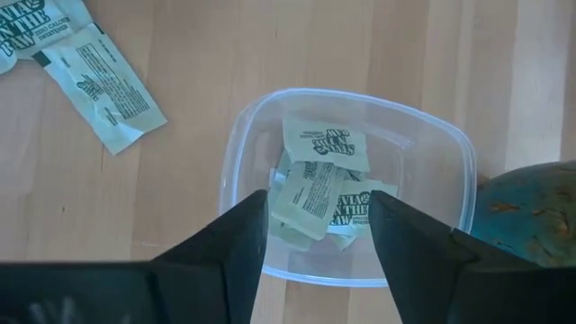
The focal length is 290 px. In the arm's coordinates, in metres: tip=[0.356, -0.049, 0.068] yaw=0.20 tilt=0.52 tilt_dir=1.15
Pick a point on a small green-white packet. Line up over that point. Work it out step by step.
Small green-white packet: pixel (83, 61)
Spot straight below the gripper: (267, 198)
Error right in the picture ≈ -0.100 m
Error up in the picture ≈ 0.072 m
Picture right, in the arm's axes = (cos(yaw), sin(yaw)) = (cos(0.20), sin(0.20)) = (0.980, 0.199)
Picture up, in the arm's axes = (-sin(yaw), cos(yaw)) = (-0.199, 0.980)
Move = error right · picture right + error up · picture up = -0.100 · (0.980, 0.199) + 0.072 · (-0.199, 0.980) = (-0.112, 0.051) m
Goal = tip + move = (0.356, -0.049) + (-0.112, 0.051) = (0.244, 0.002) m
Length of the move = √((-0.112)² + 0.051²) = 0.123 m
Lined up before moving (within 0.02 m)? 0.123 ≥ 0.02, so no
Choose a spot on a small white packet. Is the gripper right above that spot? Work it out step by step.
Small white packet: pixel (319, 142)
Spot straight below the gripper: (267, 198)
Error right in the picture ≈ 0.027 m
Error up in the picture ≈ 0.034 m
Picture right, in the arm's axes = (cos(yaw), sin(yaw)) = (cos(0.20), sin(0.20)) = (0.980, 0.199)
Picture up, in the arm's axes = (-sin(yaw), cos(yaw)) = (-0.199, 0.980)
Move = error right · picture right + error up · picture up = 0.027 · (0.980, 0.199) + 0.034 · (-0.199, 0.980) = (0.020, 0.039) m
Goal = tip + move = (0.356, -0.049) + (0.020, 0.039) = (0.376, -0.010) m
Length of the move = √(0.020² + 0.039²) = 0.044 m
Lined up (within 0.02 m)? 0.044 ≥ 0.02, so no
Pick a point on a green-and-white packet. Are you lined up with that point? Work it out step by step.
Green-and-white packet: pixel (39, 22)
Spot straight below the gripper: (267, 198)
Error right in the picture ≈ -0.118 m
Error up in the picture ≈ 0.089 m
Picture right, in the arm's axes = (cos(yaw), sin(yaw)) = (cos(0.20), sin(0.20)) = (0.980, 0.199)
Picture up, in the arm's axes = (-sin(yaw), cos(yaw)) = (-0.199, 0.980)
Move = error right · picture right + error up · picture up = -0.118 · (0.980, 0.199) + 0.089 · (-0.199, 0.980) = (-0.133, 0.064) m
Goal = tip + move = (0.356, -0.049) + (-0.133, 0.064) = (0.223, 0.015) m
Length of the move = √((-0.133)² + 0.064²) = 0.148 m
Lined up (within 0.02 m)? 0.148 ≥ 0.02, so no
